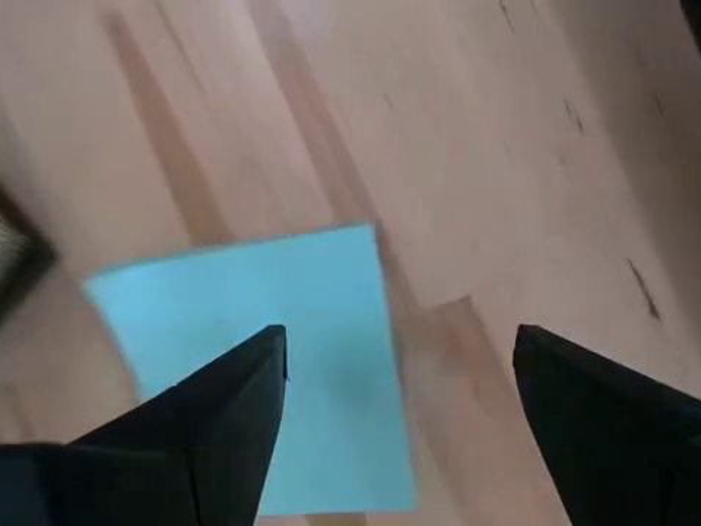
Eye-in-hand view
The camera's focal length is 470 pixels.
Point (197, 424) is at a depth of 2.5 inches.
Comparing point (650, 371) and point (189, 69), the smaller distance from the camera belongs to point (650, 371).
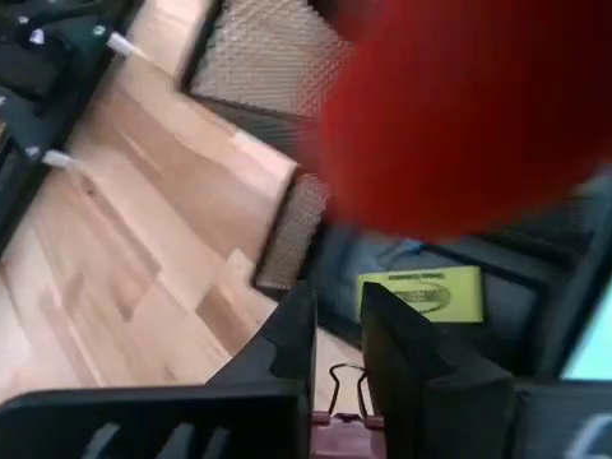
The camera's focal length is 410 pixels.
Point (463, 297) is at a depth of 5.9 inches.
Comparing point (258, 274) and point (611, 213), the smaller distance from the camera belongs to point (611, 213).
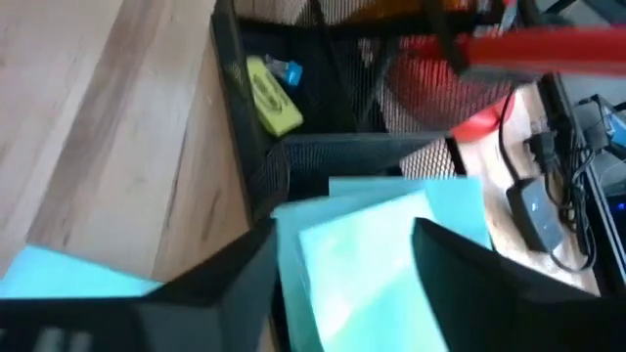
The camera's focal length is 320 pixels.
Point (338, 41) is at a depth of 7.0 inches.
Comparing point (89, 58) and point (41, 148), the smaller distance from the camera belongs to point (41, 148).
